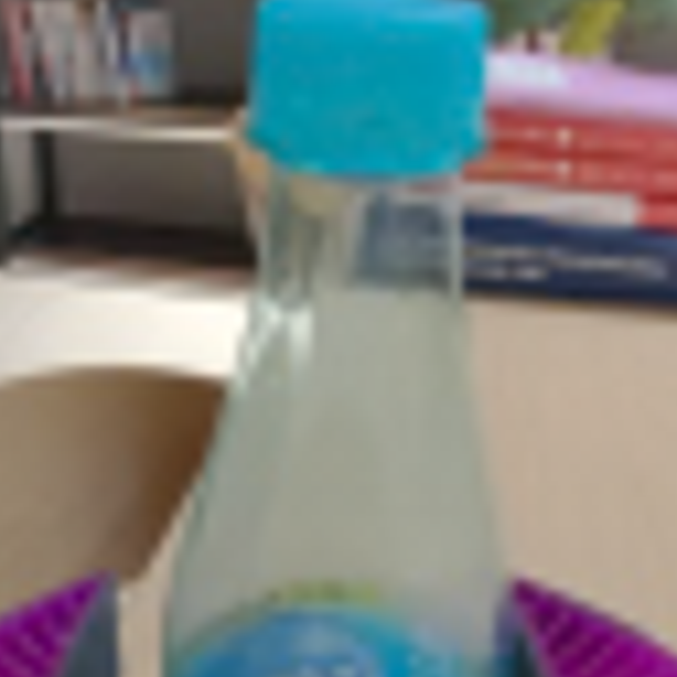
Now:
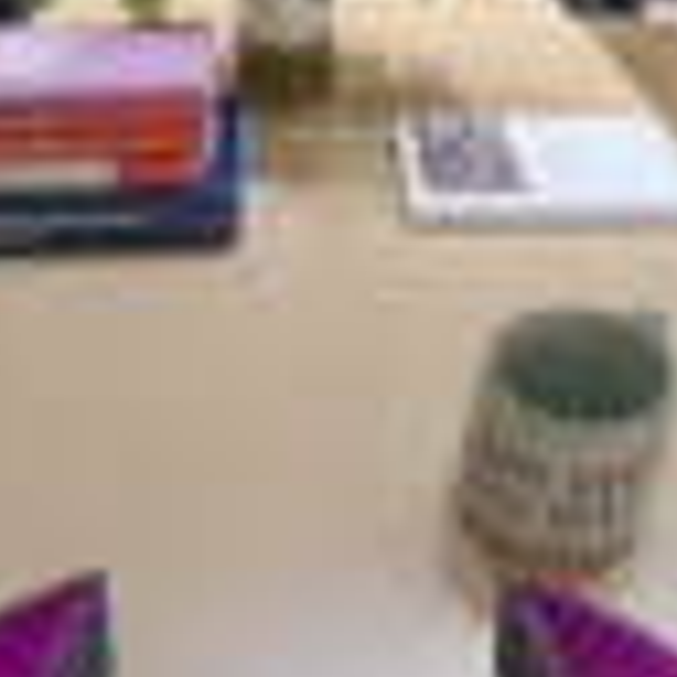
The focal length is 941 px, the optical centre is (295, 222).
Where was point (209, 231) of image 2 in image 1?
out of view
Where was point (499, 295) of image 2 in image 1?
out of view
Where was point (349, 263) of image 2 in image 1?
out of view
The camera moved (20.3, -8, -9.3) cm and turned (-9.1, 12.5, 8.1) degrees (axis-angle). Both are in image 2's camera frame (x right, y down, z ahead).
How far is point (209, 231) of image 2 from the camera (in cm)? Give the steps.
In image 1: out of view, so can't triangulate
Estimated depth: about 66.6 cm
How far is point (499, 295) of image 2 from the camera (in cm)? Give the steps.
In image 1: out of view, so can't triangulate
Estimated depth: about 61.8 cm
